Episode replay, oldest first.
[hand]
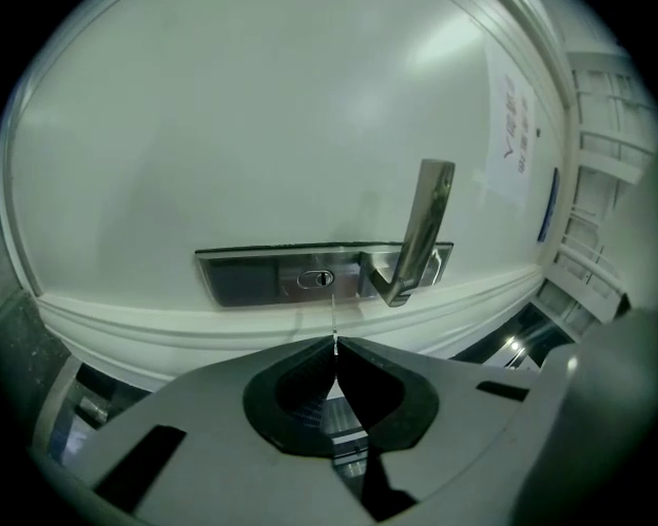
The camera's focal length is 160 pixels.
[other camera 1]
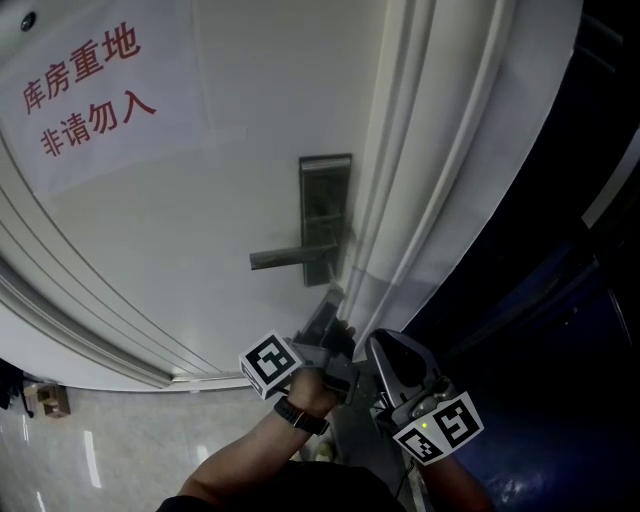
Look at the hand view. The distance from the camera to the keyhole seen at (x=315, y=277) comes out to 17.2 cm.
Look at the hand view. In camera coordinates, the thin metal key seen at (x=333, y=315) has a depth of 18.7 cm.
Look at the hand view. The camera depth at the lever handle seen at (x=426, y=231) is 10.8 cm.
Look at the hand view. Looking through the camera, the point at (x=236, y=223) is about 13.7 cm away.
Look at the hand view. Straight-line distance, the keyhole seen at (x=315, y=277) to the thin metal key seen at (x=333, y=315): 5.4 cm.
